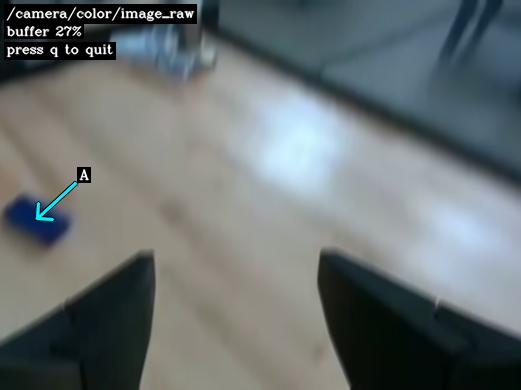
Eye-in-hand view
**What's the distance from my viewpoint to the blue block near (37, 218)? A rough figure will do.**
I'd estimate 40 centimetres.

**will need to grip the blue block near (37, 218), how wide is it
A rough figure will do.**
Looks like 4 centimetres.

